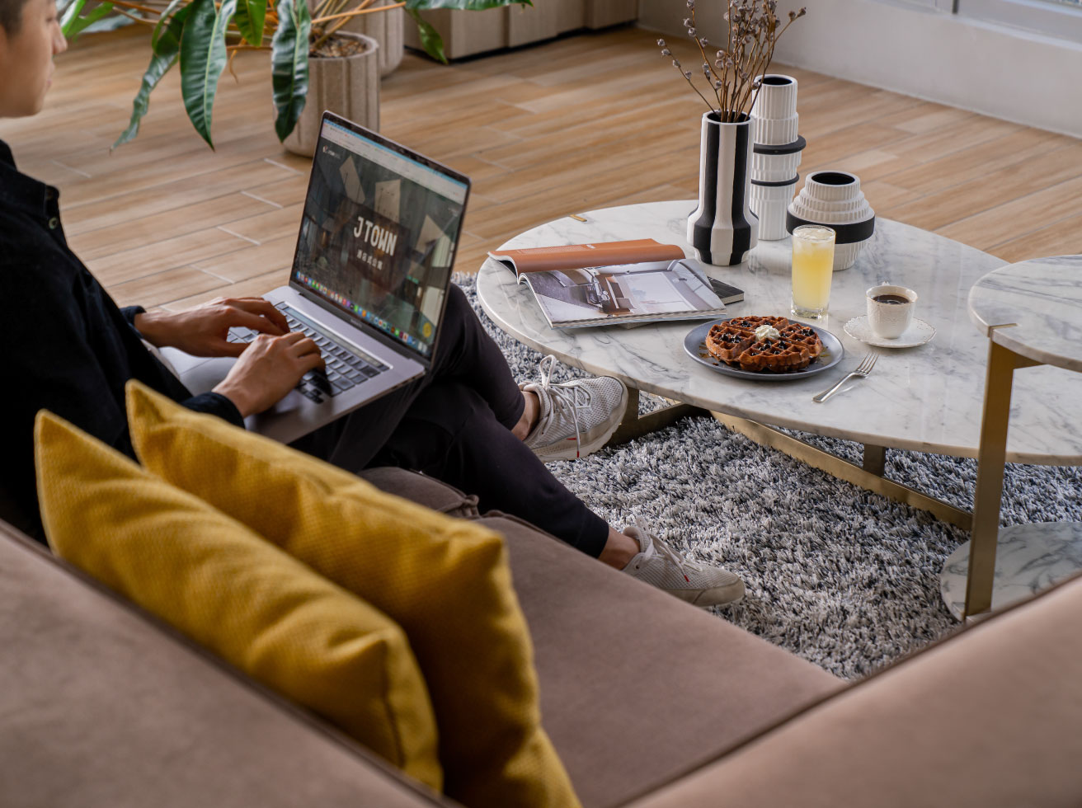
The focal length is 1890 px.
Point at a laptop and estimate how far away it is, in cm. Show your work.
Position in the image: (359, 278)
Edge pixels: (284, 440), (415, 152)
Size in pixels = sqrt((415 - 284)^2 + (440 - 152)^2) = 316 px
True size ≈ 39.1 cm
Depth = focal length * true size / size in pixels = 1890 * 39.1 / 316 = 233.9 cm
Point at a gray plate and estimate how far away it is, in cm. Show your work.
Position in the image: (721, 367)
Edge pixels: (684, 349), (841, 360)
Size in pixels = sqrt((841 - 684)^2 + (360 - 349)^2) = 157 px
True size ≈ 21.4 cm
Depth = focal length * true size / size in pixels = 1890 * 21.4 / 157 = 257.6 cm
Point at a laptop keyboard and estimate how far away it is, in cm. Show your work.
Position in the image: (332, 353)
Edge pixels: (231, 329), (364, 381)
Size in pixels = sqrt((364 - 231)^2 + (381 - 329)^2) = 143 px
True size ≈ 17.7 cm
Depth = focal length * true size / size in pixels = 1890 * 17.7 / 143 = 233.9 cm
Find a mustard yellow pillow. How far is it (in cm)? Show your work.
Position in the image: (236, 595)
Edge pixels: (35, 453), (434, 735)
Size in pixels = sqrt((434 - 35)^2 + (735 - 453)^2) = 489 px
True size ≈ 41.5 cm
Depth = focal length * true size / size in pixels = 1890 * 41.5 / 489 = 160.4 cm
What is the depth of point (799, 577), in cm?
269.7
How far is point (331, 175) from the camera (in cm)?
241.4
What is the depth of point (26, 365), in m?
2.04
